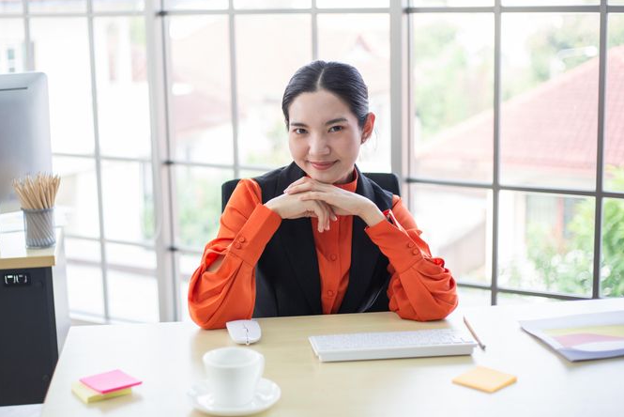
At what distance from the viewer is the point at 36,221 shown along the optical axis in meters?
2.46

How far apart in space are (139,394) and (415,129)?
182cm

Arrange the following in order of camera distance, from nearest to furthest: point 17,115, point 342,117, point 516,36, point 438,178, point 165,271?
point 342,117 < point 17,115 < point 438,178 < point 165,271 < point 516,36

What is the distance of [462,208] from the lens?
1129 cm

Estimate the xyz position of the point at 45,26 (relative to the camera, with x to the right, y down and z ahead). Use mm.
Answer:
(-1215, -828, 3786)

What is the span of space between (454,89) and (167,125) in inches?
324

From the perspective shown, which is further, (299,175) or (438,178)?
(438,178)

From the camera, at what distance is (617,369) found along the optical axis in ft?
5.38

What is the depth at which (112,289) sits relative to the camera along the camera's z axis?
6.51 m

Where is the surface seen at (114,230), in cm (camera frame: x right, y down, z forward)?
(-167, 19, 698)

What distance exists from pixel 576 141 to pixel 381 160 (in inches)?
269

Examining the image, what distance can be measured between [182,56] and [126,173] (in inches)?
111

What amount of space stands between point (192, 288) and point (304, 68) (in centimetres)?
62

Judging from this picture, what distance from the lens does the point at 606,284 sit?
2813 mm

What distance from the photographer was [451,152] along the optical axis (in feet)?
32.9

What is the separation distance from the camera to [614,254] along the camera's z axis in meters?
2.80

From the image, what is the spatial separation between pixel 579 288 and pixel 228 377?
1.86 meters

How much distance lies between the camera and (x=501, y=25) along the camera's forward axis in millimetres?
2762

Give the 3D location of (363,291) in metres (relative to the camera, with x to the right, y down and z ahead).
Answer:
(0.13, 0.21, 2.11)

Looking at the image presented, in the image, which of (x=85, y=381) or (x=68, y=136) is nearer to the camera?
(x=85, y=381)

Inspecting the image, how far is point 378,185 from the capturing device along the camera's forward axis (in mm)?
2293

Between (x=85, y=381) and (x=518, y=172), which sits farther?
(x=518, y=172)

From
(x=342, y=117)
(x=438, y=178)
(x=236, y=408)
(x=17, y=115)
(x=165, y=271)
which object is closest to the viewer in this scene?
(x=236, y=408)
